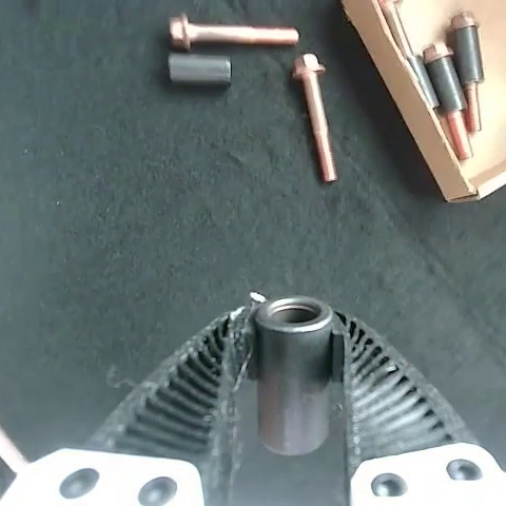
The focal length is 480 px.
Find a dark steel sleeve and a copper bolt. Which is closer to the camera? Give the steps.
Dark steel sleeve: at (293, 326), depth ≈ 11.8 cm
Copper bolt: at (186, 32), depth ≈ 28.2 cm
Comparison: 11.8 < 28.2
Closer to the camera: dark steel sleeve
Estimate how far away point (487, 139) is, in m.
0.330
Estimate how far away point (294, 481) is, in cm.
30.0
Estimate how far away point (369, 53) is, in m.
0.323
